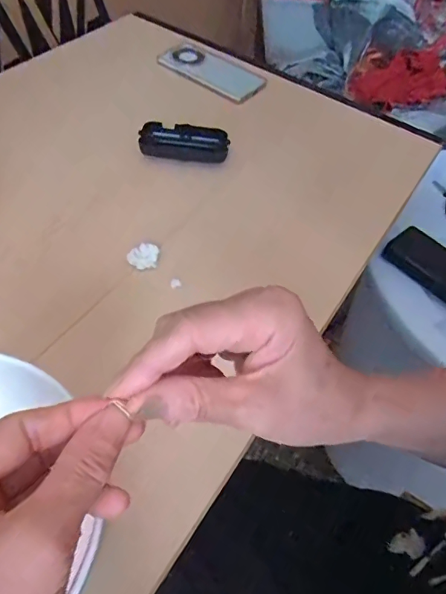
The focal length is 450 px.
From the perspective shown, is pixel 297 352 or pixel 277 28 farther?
pixel 277 28

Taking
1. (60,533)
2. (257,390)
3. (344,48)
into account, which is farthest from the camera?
(344,48)

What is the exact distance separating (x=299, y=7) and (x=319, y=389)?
3.961 ft

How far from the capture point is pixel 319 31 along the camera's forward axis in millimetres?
1163

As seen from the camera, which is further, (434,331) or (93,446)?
(434,331)

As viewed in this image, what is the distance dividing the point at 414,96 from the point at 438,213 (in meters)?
0.585

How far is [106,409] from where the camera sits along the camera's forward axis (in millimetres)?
204

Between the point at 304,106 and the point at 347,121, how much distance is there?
0.217 ft

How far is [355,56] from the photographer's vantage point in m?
1.127

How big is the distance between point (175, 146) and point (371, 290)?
328 mm

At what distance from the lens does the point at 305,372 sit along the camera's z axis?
0.218m

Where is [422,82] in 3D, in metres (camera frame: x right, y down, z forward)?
(0.490, -0.528, 1.113)

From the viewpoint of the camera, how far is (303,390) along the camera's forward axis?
0.714ft

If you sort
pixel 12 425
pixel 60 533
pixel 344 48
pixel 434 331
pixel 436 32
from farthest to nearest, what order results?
pixel 436 32 → pixel 344 48 → pixel 434 331 → pixel 12 425 → pixel 60 533

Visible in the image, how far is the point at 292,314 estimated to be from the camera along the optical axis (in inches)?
8.60

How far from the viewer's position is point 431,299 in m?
0.607

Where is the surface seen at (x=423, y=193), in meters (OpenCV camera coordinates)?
(0.339, -0.175, 0.768)

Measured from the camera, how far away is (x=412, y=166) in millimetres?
656

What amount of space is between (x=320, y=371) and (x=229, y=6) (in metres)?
1.324

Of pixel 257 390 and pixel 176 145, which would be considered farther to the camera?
pixel 176 145

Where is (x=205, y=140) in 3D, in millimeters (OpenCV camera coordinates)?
(-22, -203, 587)

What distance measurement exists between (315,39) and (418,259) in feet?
2.770

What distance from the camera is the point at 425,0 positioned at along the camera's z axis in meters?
1.388
